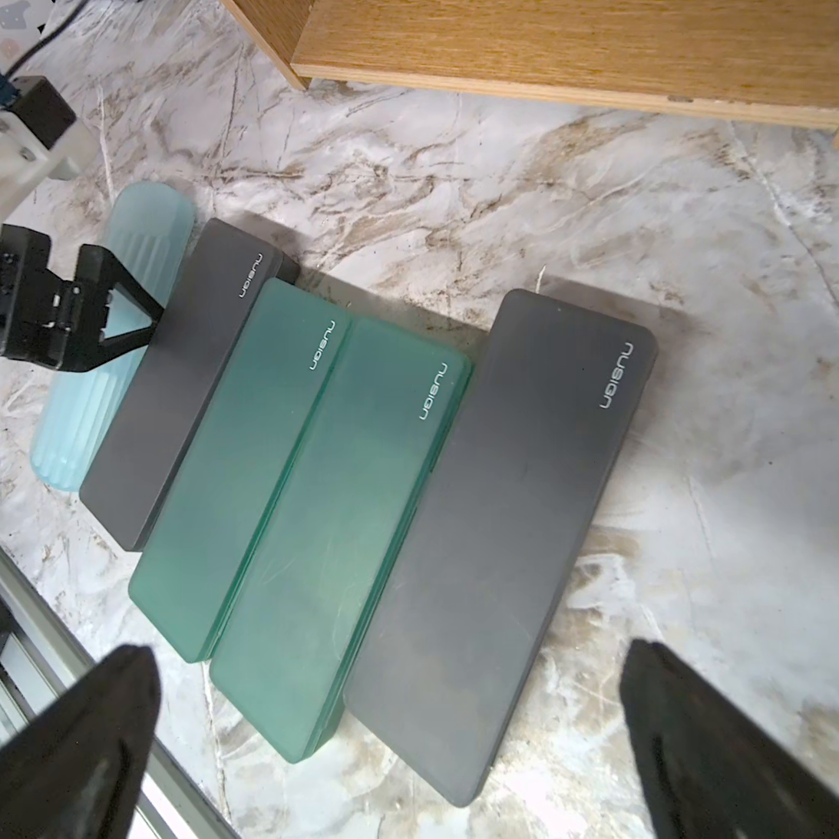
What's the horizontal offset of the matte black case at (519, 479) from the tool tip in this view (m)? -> right 0.052 m
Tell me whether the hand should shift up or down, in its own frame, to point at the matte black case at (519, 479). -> down
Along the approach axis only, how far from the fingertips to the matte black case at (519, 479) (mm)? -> approx. 116 mm
